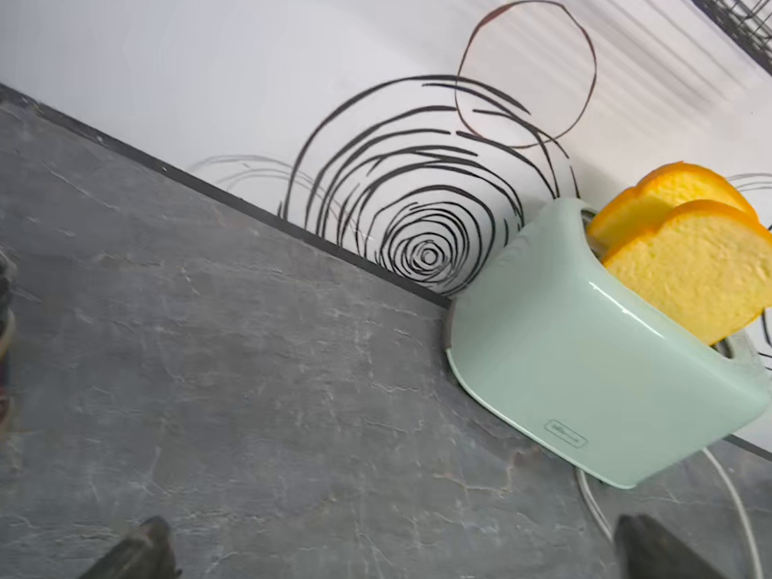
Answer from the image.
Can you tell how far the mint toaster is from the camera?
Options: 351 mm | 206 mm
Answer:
351 mm
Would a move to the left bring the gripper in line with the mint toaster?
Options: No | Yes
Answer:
No
